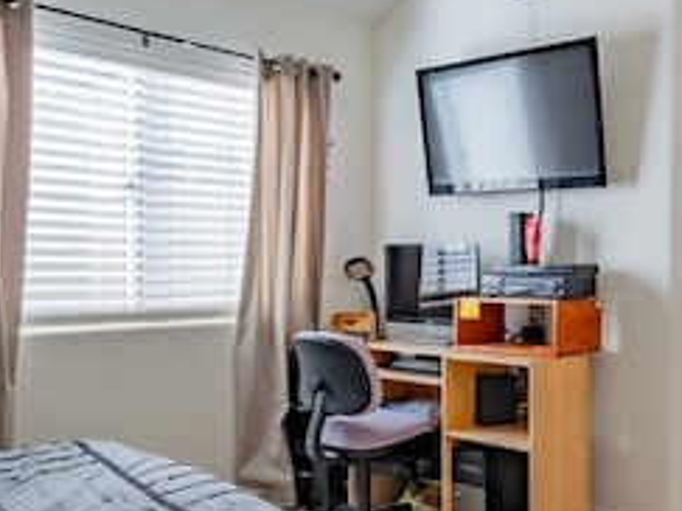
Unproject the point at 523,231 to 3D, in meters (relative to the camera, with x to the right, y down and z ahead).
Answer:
(0.86, -0.11, 3.35)

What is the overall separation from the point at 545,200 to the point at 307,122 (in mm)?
1279

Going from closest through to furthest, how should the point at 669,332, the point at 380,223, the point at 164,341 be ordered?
the point at 669,332, the point at 164,341, the point at 380,223

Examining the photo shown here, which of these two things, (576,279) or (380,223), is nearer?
(576,279)

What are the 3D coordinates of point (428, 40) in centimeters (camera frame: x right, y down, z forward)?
(49, -113, 398)

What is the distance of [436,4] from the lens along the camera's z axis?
12.9 feet

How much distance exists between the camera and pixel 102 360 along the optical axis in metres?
3.43

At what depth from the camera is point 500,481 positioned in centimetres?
307

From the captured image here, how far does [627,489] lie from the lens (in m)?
3.03

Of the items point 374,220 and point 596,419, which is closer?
point 596,419

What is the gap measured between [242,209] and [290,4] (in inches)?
43.2

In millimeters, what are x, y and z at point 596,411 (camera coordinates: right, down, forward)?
(1139, 690, 3145)

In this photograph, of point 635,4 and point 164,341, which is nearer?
point 635,4

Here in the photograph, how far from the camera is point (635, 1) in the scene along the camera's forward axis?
3040 millimetres

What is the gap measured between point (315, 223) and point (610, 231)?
150 cm

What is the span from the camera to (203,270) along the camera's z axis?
148 inches

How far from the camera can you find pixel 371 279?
163 inches

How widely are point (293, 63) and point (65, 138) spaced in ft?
3.62

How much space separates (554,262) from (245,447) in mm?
1717

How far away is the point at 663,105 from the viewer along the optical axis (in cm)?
293

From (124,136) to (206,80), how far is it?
481mm

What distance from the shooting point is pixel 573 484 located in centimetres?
299

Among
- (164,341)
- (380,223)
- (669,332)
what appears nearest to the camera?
(669,332)
